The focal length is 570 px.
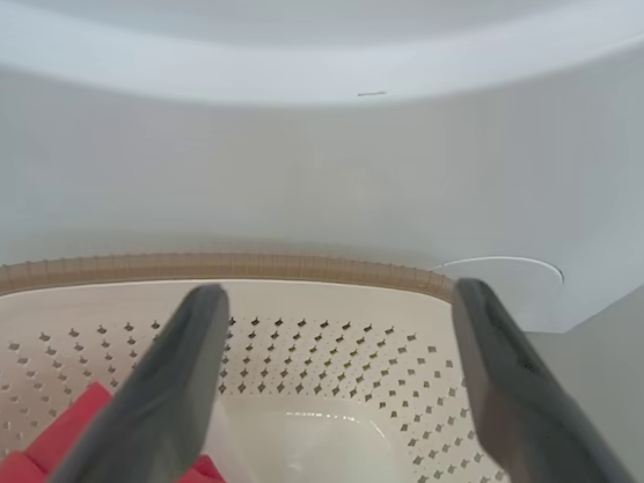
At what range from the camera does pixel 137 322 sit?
0.240 m

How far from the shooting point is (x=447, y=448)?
0.291 meters

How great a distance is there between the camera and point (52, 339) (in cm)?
22.9

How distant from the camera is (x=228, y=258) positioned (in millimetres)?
242

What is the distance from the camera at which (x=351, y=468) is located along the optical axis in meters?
0.321
